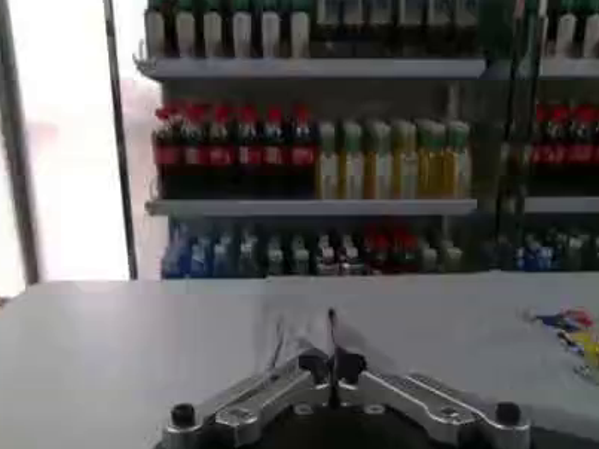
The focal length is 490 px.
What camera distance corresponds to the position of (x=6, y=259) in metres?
2.02

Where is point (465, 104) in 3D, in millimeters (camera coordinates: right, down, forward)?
(532, -381, 1575)

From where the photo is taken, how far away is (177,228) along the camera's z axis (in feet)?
5.15

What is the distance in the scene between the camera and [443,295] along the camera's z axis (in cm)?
53.0

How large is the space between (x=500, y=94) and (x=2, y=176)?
1.82 m

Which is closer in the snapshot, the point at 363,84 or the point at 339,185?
the point at 339,185

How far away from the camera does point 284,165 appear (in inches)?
51.54

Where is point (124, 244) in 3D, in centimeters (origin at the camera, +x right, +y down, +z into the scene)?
(-71.9, 8.3, 200.9)

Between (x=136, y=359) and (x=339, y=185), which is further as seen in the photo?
(x=339, y=185)

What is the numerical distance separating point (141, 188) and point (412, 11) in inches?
33.35

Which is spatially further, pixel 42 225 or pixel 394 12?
pixel 42 225

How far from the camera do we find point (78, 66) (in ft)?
6.01

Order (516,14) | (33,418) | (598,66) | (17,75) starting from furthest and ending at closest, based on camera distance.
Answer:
(17,75)
(598,66)
(516,14)
(33,418)

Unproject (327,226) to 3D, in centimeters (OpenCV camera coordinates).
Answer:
(8.8, 0.8, 153.8)

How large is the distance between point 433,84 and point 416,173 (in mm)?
445

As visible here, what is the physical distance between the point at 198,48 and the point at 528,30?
79.0 centimetres

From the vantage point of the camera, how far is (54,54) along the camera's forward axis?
1.82 metres

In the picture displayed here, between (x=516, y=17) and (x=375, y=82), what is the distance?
1.774ft

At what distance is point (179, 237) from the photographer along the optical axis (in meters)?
1.50

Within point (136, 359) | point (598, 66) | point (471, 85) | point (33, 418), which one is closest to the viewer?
point (33, 418)

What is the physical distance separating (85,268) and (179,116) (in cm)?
102.4

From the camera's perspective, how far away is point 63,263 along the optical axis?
6.640ft

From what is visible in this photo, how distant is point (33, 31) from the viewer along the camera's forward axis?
180.2cm
